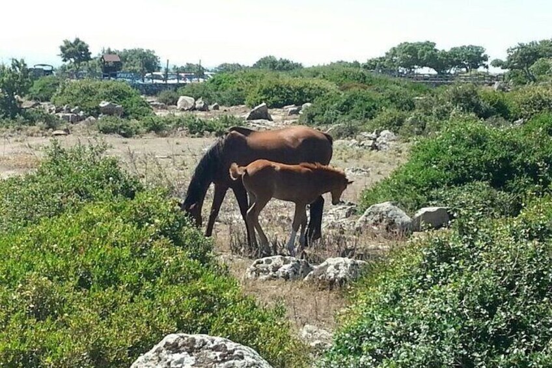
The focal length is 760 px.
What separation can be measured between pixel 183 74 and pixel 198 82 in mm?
19357

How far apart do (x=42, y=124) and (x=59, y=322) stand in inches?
1084

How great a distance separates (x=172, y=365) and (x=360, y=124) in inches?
1096

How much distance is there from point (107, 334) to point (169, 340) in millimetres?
851

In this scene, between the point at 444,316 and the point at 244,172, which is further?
the point at 244,172

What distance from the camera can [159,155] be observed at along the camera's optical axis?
23.4 meters

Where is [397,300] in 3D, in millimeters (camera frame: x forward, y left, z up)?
(6195, -995, -955)

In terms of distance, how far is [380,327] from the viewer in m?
5.61

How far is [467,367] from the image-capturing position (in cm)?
511

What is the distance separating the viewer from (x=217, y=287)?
20.5 feet

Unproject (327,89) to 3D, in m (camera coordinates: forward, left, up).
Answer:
(45.88, -3.10, 5.73)

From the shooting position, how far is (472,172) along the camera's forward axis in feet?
44.7

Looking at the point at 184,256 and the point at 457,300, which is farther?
the point at 184,256

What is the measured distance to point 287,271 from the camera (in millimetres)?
9055

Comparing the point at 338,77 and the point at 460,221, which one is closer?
the point at 460,221

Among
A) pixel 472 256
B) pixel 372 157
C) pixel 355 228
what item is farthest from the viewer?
pixel 372 157

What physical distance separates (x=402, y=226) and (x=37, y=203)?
580 cm

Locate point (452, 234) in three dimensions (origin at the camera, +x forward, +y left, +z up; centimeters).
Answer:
(706, -165, -47)

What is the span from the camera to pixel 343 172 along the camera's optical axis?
1137 centimetres

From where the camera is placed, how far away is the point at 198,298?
5.90m

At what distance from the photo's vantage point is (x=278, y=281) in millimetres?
8867

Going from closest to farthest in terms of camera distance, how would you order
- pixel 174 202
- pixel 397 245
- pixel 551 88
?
pixel 174 202
pixel 397 245
pixel 551 88

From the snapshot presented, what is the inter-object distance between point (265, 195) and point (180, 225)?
3.02m
